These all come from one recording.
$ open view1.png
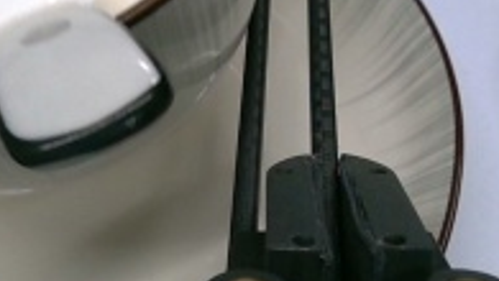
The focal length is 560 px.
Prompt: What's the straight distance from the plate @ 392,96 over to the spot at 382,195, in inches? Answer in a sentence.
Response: A straight line from the plate @ 392,96 to the spot at 382,195 would be 2.3 inches long.

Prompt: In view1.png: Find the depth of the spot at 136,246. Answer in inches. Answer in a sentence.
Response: The range from the camera to the spot at 136,246 is 5.4 inches.

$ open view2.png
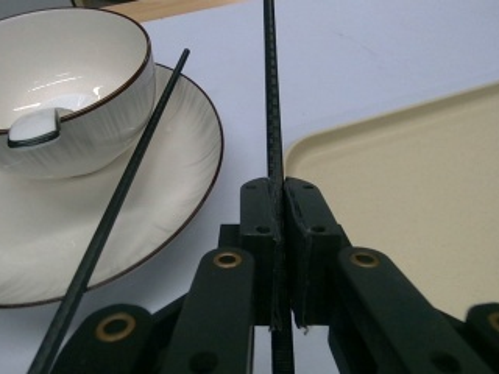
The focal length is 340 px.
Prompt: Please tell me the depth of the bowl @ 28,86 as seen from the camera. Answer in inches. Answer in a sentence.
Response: The camera is separated from the bowl @ 28,86 by 8.2 inches.

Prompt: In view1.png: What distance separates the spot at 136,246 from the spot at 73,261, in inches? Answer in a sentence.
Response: Taking depth into account, the spot at 136,246 and the spot at 73,261 are 0.6 inches apart.

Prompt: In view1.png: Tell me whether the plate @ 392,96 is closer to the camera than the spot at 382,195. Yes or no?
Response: no

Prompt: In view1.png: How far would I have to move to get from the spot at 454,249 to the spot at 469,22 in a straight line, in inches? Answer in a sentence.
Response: The direct distance between the spot at 454,249 and the spot at 469,22 works out to 3.0 inches.

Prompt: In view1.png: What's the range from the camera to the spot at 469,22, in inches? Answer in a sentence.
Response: Along the camera's viewing axis, the spot at 469,22 is 6.9 inches out.

